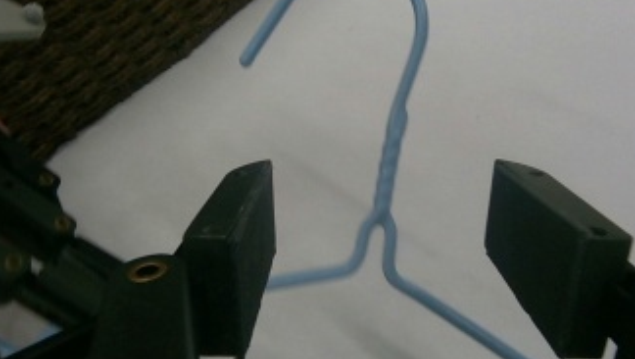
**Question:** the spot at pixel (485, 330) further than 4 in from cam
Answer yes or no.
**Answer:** Yes

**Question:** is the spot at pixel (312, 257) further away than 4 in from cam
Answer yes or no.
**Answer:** Yes

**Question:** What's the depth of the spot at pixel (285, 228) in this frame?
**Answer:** The distance from the camera to the spot at pixel (285, 228) is 9.4 in.

